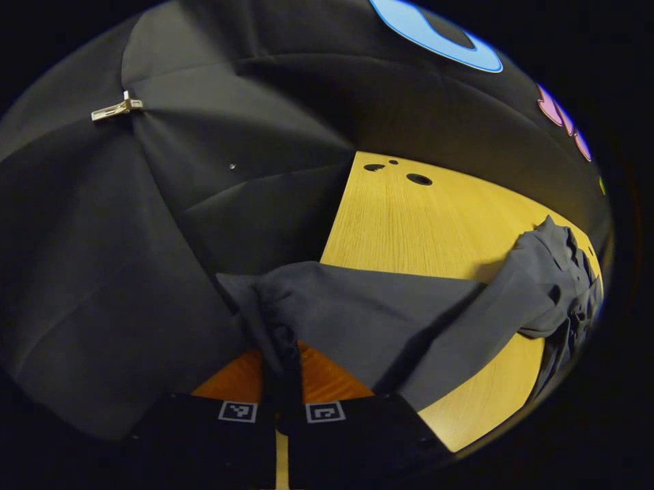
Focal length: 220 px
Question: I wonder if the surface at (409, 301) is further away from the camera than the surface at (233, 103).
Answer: nope

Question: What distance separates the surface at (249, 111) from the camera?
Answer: 34.2 cm

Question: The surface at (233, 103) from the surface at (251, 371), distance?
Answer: 47.7 cm

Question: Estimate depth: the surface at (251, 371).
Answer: 9.4 cm

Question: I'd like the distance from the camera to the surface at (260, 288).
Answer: 16.7 cm

